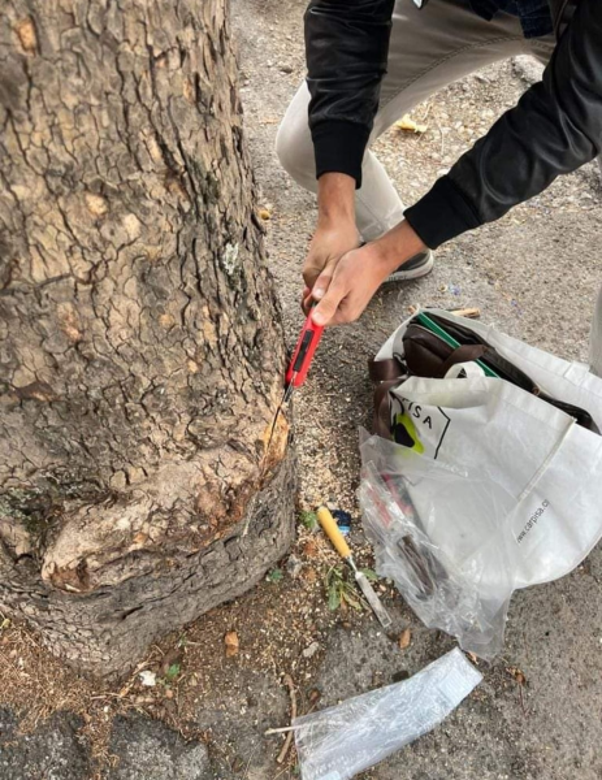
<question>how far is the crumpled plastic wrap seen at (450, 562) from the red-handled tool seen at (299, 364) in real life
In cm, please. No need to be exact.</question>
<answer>About 45 cm apart.</answer>
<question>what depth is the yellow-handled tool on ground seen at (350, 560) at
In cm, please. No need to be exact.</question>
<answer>The yellow-handled tool on ground seen at (350, 560) sits about 151 cm away.</answer>
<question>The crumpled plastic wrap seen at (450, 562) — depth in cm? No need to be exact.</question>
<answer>Roughly 148 cm.</answer>
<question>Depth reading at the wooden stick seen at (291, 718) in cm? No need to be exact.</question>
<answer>About 140 cm.</answer>
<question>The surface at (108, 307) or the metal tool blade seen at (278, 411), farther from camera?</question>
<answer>Probably the metal tool blade seen at (278, 411).</answer>
